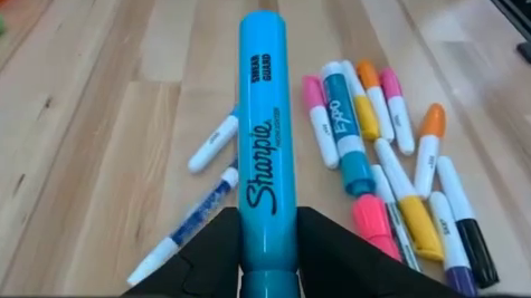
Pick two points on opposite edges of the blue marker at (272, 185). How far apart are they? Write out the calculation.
Physical size ≈ 1.6 cm
Edges: (239, 185), (296, 185)
Apparent size = 296 - 239 = 57 px
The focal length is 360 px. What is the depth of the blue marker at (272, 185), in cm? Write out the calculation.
Distance from the camera = focal length × physical size / apparent size = 360 × 1.6 / 57 = 10.1 cm
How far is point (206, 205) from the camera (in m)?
0.211
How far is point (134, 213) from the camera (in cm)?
21.7
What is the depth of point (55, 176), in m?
0.236
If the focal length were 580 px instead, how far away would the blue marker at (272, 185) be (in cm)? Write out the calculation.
Distance from the camera = focal length × physical size / apparent size = 580 × 1.6 / 57 = 16.3 cm
